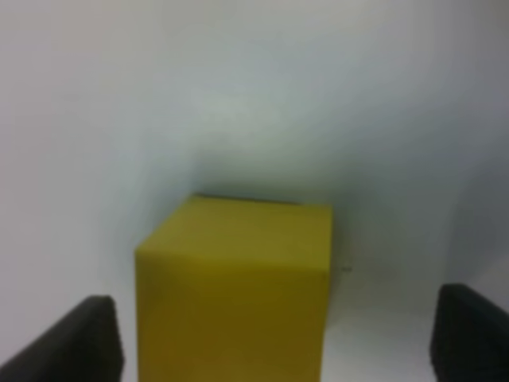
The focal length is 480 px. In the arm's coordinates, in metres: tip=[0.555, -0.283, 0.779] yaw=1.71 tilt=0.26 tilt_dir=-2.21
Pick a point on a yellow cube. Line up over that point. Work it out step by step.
Yellow cube: pixel (239, 287)
Going straight down, the gripper lands at: (266, 312)
Gap right in the picture ≈ -0.003 m
Gap up in the picture ≈ 0.016 m
Picture right, in the arm's axes = (cos(yaw), sin(yaw)) = (cos(1.71), sin(1.71)) = (-0.139, 0.990)
Picture up, in the arm's axes = (-sin(yaw), cos(yaw)) = (-0.990, -0.139)
Move = gap right × picture right + gap up × picture up = -0.003 × (-0.139, 0.990) + 0.016 × (-0.990, -0.139) = (-0.015, -0.005) m
New position = tip + move = (0.555, -0.283) + (-0.015, -0.005) = (0.540, -0.288) m
Length of the move = √((-0.015)² + (-0.005)²) = 0.016 m
Lined up already (within 0.02 m)? 0.016 < 0.02, so yes
